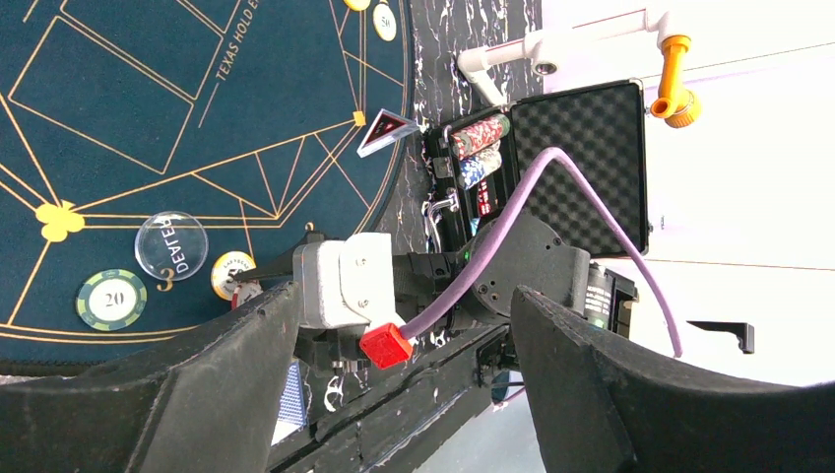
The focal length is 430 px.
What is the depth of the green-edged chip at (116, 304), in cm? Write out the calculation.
Real size: about 4.0 cm
Opposite edges: (89, 277), (133, 321)
Apparent size = sqrt((133 - 89)^2 + (321 - 277)^2) = 62 px
Depth = focal length * real size / apparent size = 430 * 4.0 / 62 = 27.7 cm
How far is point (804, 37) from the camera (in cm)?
72.5
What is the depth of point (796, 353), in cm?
78.4
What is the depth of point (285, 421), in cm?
37.4
